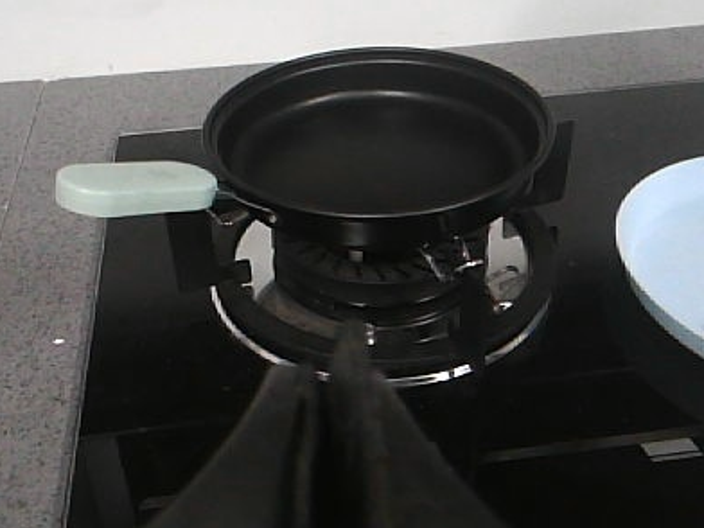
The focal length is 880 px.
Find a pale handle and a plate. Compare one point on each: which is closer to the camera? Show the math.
Pale handle: pixel (112, 189), depth ~ 32.0 cm
Plate: pixel (703, 225), depth ~ 47.7 cm
Comparison: 32.0 < 47.7
Closer to the camera: pale handle
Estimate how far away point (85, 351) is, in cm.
42.7
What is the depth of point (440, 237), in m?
0.367
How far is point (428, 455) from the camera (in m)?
0.092
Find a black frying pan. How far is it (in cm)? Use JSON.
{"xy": [367, 148], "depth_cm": 45.5}
